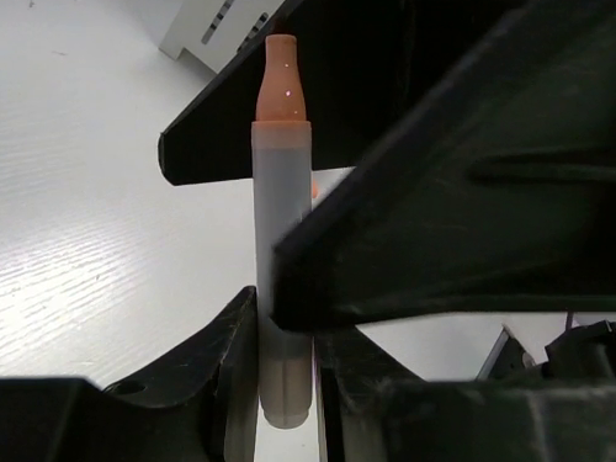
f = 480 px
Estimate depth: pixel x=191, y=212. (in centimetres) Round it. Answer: 38 cm
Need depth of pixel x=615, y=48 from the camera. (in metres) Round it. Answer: 0.06 m
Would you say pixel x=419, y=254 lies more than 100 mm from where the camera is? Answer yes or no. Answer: no
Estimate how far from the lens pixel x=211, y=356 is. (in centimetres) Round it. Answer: 9 cm
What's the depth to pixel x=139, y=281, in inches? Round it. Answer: 13 in
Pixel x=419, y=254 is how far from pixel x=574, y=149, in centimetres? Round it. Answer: 3 cm
